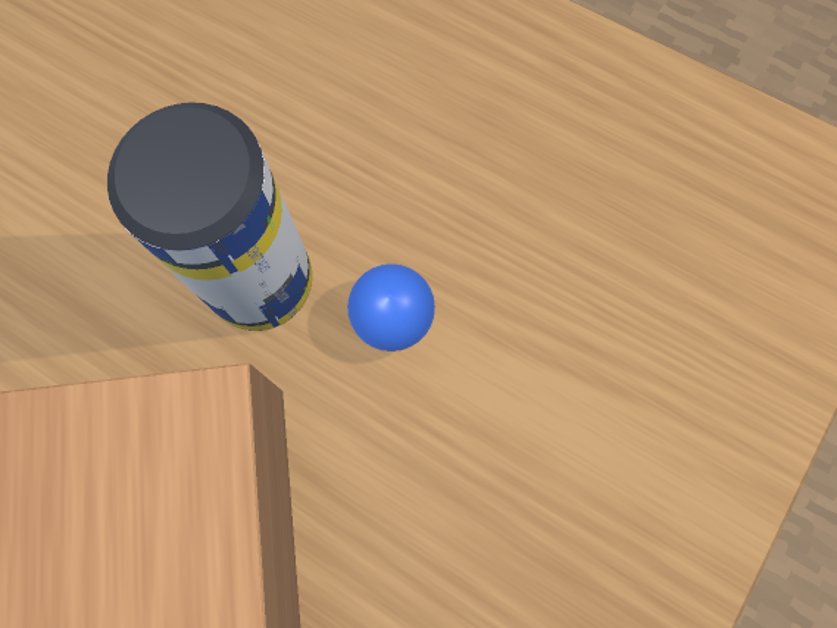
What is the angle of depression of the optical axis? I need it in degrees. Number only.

77

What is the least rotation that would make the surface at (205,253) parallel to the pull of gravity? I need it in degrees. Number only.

1

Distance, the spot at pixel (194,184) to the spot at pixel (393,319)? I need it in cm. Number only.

11.7

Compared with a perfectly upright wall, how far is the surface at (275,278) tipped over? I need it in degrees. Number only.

0

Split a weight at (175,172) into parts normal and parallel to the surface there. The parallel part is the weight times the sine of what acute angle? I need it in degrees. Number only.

0

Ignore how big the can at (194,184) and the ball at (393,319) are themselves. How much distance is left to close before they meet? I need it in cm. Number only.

2.2

